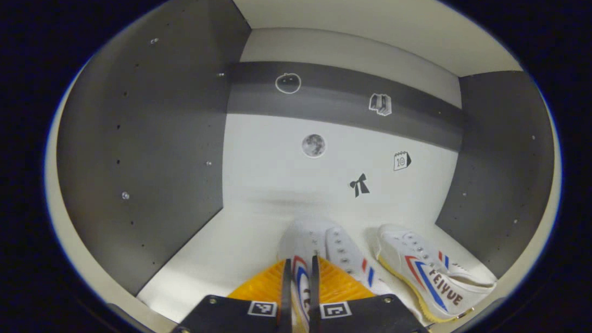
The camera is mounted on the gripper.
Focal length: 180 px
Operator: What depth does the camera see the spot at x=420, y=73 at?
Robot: 10.0 inches
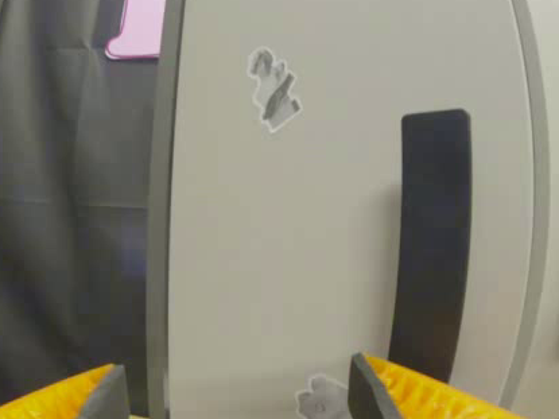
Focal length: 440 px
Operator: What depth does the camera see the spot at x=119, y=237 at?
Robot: 36.2 inches
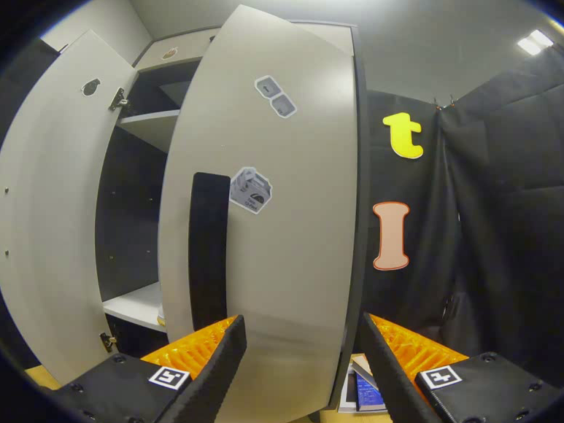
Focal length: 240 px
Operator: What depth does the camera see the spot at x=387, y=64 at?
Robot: 39.5 inches
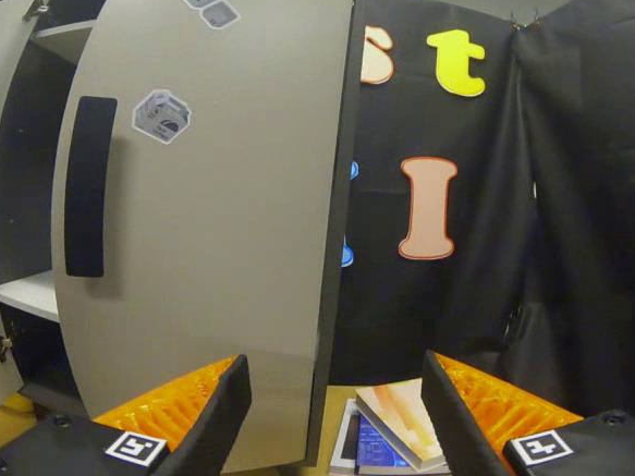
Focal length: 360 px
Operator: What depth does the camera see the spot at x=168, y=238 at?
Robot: 11.7 inches
